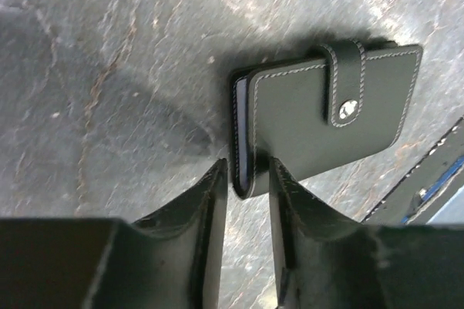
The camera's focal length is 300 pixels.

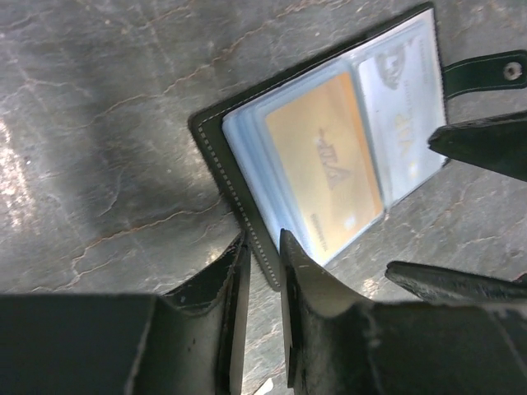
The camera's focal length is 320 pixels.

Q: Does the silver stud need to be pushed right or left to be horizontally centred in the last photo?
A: left
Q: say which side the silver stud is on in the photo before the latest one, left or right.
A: right
